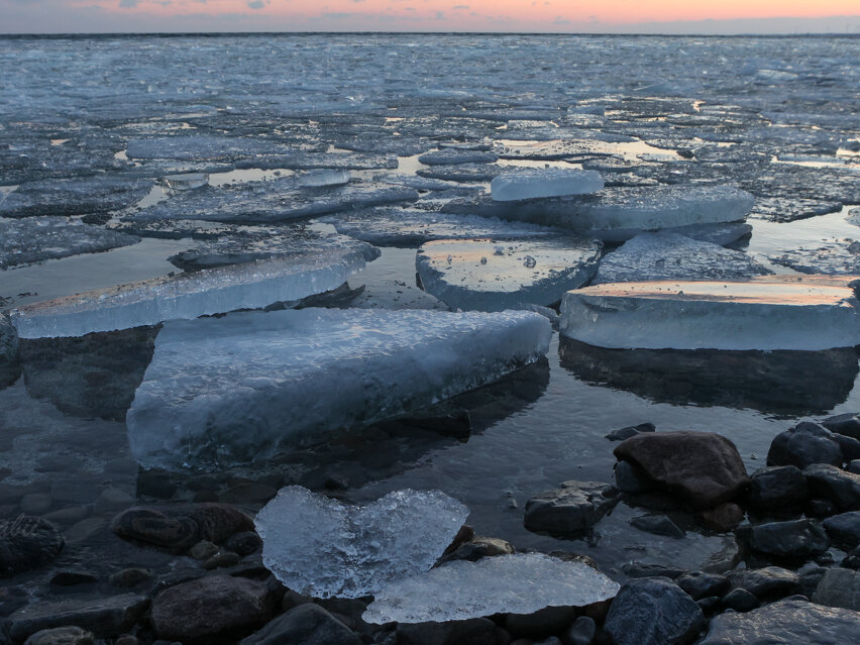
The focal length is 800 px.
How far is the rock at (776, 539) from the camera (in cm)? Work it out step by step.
Endpoints: (742, 545), (827, 535)
True size ≈ 13.3 cm
Size in the image = sqrt((827 - 742)^2 + (545 - 535)^2) = 86 px
Depth = focal length * true size / size in the image = 800 * 13.3 / 86 = 123.7 cm
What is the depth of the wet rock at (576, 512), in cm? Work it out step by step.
Endpoints: (525, 503), (616, 503)
True size ≈ 14.9 cm
Size in the image = 616 - 525 = 91 px
Depth = focal length * true size / size in the image = 800 * 14.9 / 91 = 131.0 cm
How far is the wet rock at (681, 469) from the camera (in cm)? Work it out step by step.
Endpoints: (628, 437), (737, 496)
True size ≈ 21.6 cm
Size in the image = sqrt((737 - 628)^2 + (496 - 437)^2) = 124 px
Depth = focal length * true size / size in the image = 800 * 21.6 / 124 = 139.4 cm
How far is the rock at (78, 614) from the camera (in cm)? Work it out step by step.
Endpoints: (4, 625), (144, 613)
True size ≈ 18.8 cm
Size in the image = sqrt((144 - 4)^2 + (625 - 613)^2) = 141 px
Depth = focal length * true size / size in the image = 800 * 18.8 / 141 = 106.7 cm
